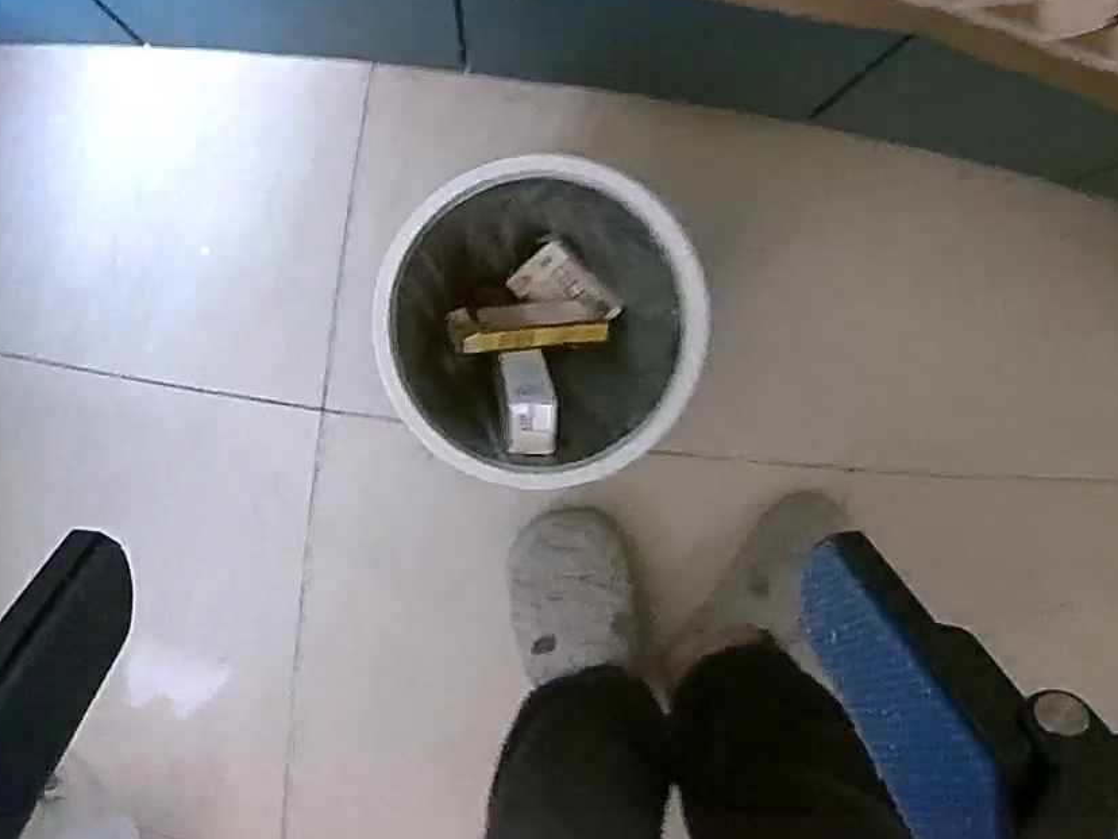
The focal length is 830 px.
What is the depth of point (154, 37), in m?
0.668
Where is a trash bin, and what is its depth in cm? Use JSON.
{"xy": [624, 389], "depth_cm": 69.5}
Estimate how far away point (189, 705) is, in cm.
83.6
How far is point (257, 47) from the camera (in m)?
0.676
